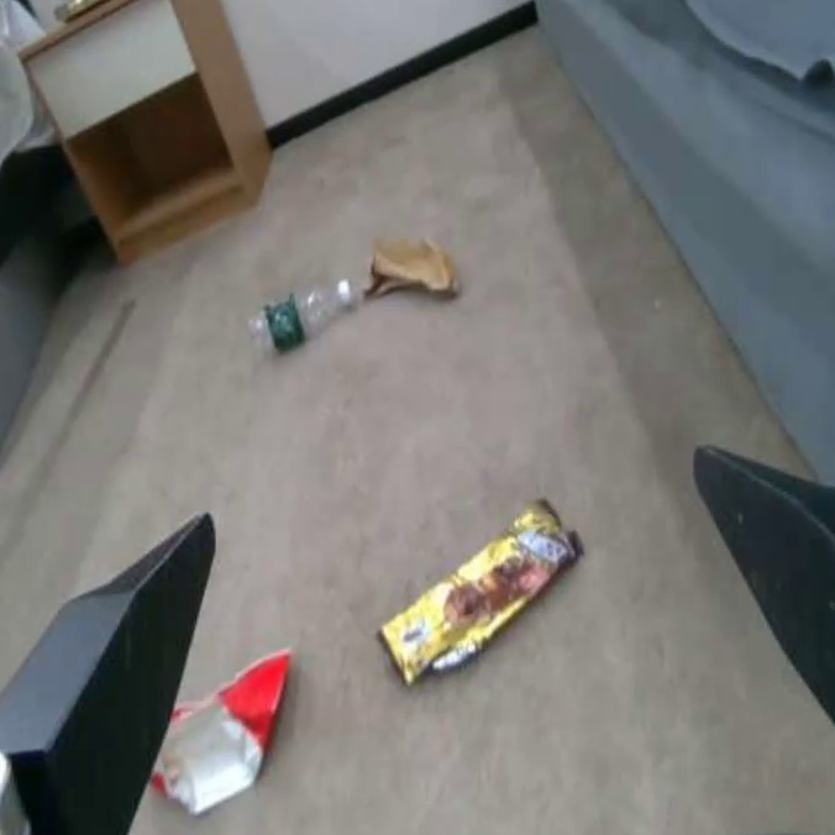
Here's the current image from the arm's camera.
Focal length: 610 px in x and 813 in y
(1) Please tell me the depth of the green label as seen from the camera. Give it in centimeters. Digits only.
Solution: 99.1
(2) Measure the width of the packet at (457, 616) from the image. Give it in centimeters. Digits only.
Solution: 6.6
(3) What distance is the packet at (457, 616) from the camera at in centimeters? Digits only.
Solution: 57.1
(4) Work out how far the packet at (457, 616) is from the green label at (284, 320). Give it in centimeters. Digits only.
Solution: 54.8
